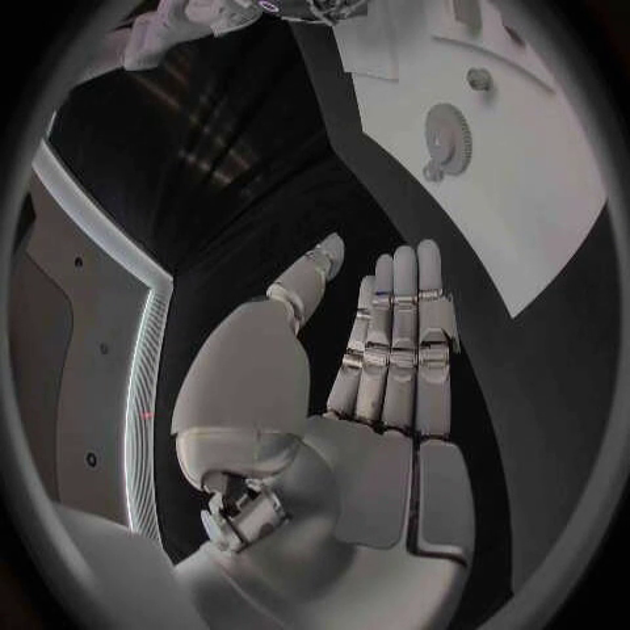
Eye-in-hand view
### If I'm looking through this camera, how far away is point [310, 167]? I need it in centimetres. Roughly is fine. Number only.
123

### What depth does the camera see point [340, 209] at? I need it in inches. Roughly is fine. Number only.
38

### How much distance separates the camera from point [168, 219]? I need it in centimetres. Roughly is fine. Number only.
115

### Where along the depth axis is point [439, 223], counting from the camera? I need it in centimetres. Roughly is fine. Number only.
22

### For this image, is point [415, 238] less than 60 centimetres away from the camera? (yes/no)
Yes

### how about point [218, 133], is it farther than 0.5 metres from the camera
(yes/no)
Yes

